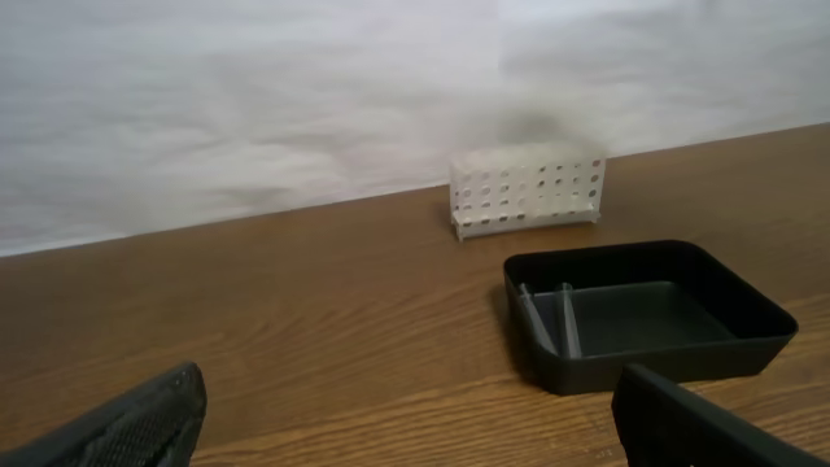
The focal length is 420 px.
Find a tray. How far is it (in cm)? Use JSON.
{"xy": [726, 357], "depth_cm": 29.3}
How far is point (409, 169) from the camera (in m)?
0.641
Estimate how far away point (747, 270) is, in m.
0.419
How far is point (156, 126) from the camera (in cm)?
53.1
